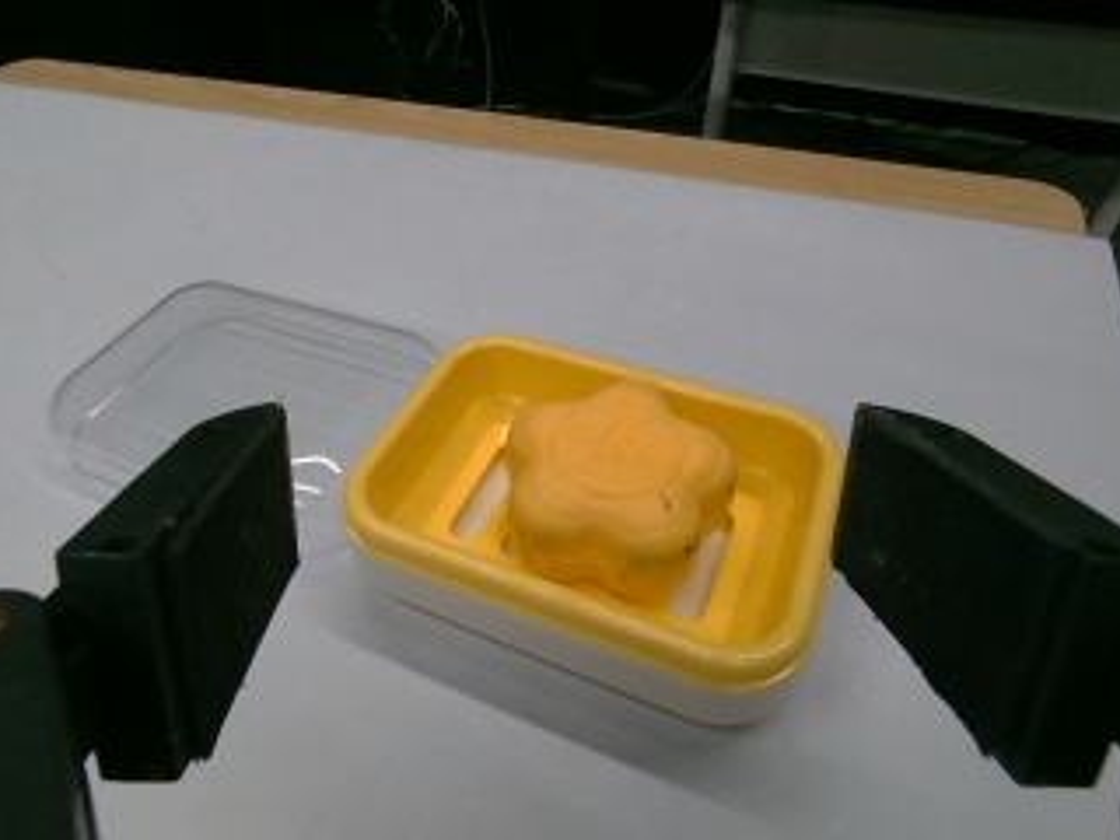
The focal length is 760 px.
1. The yellow soap dish at (705, 652) remains still. In the picture, must the lumpy yellow-orange soap bar travel down or up to get to it?
down
2. With respect to the lumpy yellow-orange soap bar, is the lid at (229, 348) on the right or the left as seen in the photo?
left
3. Which side of the yellow soap dish at (705, 652) is the lid on in the image, left or right?
left
